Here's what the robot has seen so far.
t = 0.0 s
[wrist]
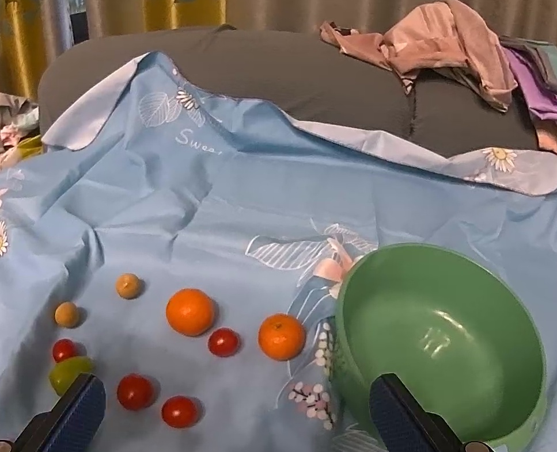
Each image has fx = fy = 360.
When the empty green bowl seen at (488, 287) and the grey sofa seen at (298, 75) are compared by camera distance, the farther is the grey sofa.
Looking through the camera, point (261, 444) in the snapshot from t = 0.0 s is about 9.4 inches away.
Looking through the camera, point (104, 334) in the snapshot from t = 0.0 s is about 12.2 inches away.
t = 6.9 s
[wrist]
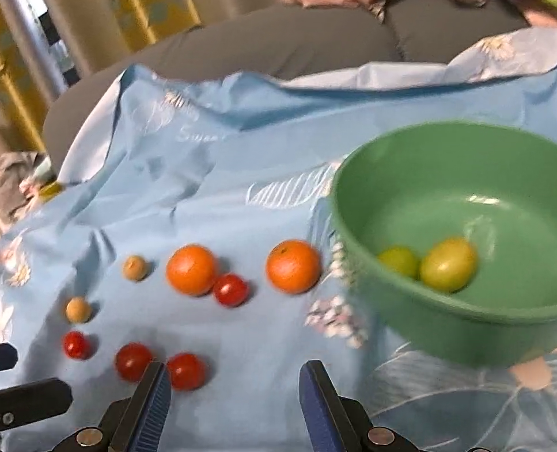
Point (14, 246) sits 19.3 inches from the camera.
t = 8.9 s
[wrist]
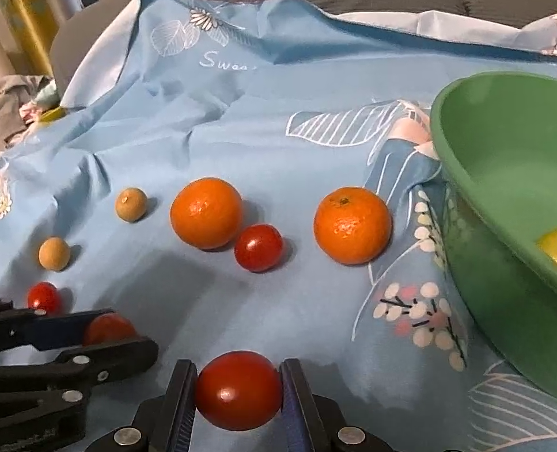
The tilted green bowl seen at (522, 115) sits 7.4 inches from the camera.
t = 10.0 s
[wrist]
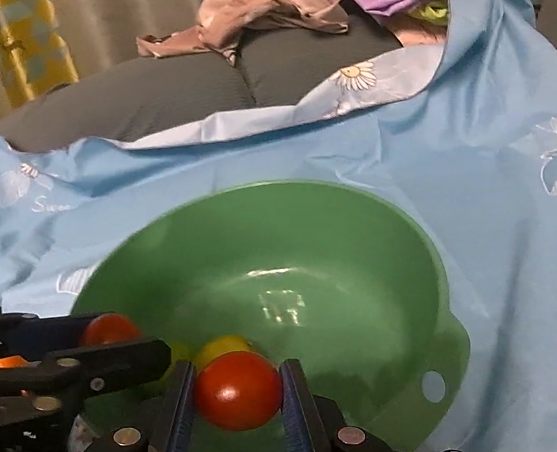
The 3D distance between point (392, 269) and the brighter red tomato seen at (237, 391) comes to 5.6 inches.
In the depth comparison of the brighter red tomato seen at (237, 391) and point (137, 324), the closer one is the brighter red tomato seen at (237, 391).
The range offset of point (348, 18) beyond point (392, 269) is 13.0 inches.
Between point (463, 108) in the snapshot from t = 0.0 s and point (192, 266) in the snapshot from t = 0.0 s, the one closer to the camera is point (192, 266) in the snapshot from t = 0.0 s.
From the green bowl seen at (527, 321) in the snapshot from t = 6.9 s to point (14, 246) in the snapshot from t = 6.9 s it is 26.4 inches.
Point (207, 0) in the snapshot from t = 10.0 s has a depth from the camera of 21.3 inches.
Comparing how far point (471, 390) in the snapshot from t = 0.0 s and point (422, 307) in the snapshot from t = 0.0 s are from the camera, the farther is point (422, 307) in the snapshot from t = 0.0 s.
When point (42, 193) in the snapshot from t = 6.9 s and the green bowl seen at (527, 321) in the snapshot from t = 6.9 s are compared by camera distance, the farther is point (42, 193) in the snapshot from t = 6.9 s.
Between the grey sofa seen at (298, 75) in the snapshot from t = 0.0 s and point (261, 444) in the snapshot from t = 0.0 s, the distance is 22.6 inches.
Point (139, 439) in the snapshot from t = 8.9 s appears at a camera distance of 2.6 inches.
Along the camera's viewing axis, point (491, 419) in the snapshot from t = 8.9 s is 4.4 inches out.
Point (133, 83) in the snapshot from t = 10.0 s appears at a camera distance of 21.4 inches.
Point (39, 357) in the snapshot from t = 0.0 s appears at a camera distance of 10.4 inches.
